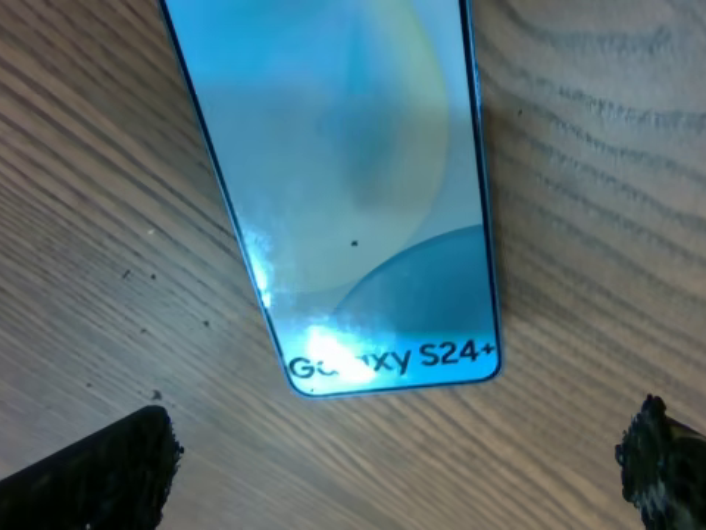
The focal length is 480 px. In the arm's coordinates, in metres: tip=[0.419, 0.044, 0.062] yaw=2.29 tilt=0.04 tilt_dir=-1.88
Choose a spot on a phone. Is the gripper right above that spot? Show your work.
Phone: at (334, 87)
Going straight down, the gripper lands at: (410, 298)
Error right in the image ~ -0.020 m
Error up in the image ~ 0.061 m
Image right, in the arm's axes = (cos(yaw), sin(yaw)) = (cos(2.29), sin(2.29)) = (-0.659, 0.752)
Image up, in the arm's axes = (-sin(yaw), cos(yaw)) = (-0.752, -0.659)
Move = error right * image right + error up * image up = -0.020 * (-0.659, 0.752) + 0.061 * (-0.752, -0.659) = (-0.033, -0.055) m
New position = tip + move = (0.419, 0.044) + (-0.033, -0.055) = (0.386, -0.011) m
Distance to move = sqrt((-0.033)**2 + (-0.055)**2) = 0.064 m
Lined up (within 0.02 m)? 0.064 >= 0.02, so no
